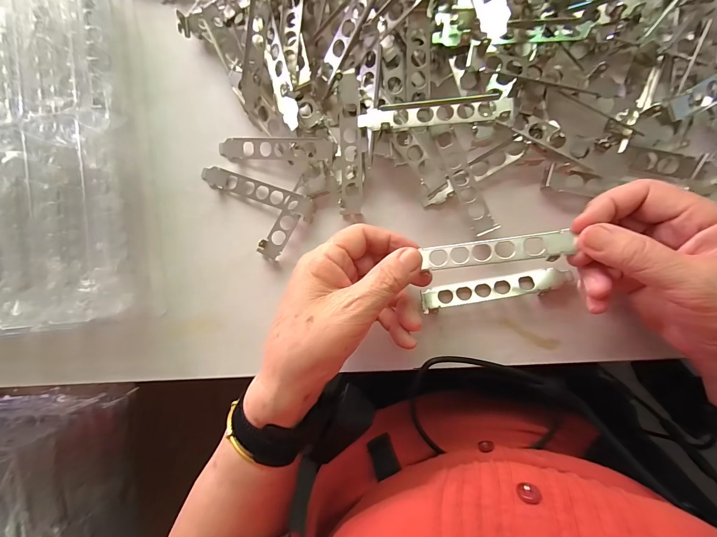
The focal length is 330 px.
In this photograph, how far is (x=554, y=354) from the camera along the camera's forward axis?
0.27 meters

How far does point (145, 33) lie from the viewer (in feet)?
1.07

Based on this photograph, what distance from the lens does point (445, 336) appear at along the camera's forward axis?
0.29m

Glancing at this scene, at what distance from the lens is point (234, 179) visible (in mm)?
315

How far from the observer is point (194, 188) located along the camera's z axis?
12.66 inches

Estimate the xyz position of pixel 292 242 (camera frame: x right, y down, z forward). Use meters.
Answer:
(-0.061, -0.024, 0.304)

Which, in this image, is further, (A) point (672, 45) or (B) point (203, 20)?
(B) point (203, 20)

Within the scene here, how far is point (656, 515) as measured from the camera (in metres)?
0.18

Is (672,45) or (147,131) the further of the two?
(147,131)

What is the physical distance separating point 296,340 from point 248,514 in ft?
0.52

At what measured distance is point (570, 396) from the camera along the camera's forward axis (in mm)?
275

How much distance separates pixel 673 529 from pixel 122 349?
43.9 centimetres

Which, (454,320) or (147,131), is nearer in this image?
(454,320)

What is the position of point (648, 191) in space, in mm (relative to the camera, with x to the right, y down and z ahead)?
(185, -49, 211)

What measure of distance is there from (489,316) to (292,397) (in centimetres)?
17.5

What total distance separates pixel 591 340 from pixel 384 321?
6.65 inches

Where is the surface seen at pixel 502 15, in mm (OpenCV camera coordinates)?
(101, -178, 232)

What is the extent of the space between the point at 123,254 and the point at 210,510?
23.8 centimetres

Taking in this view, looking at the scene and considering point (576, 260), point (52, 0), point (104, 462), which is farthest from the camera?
point (104, 462)

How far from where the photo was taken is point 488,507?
0.635 ft

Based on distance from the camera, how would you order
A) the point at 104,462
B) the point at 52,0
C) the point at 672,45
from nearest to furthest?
the point at 672,45 < the point at 52,0 < the point at 104,462

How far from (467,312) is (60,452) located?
0.61m

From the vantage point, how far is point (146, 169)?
33.1 cm
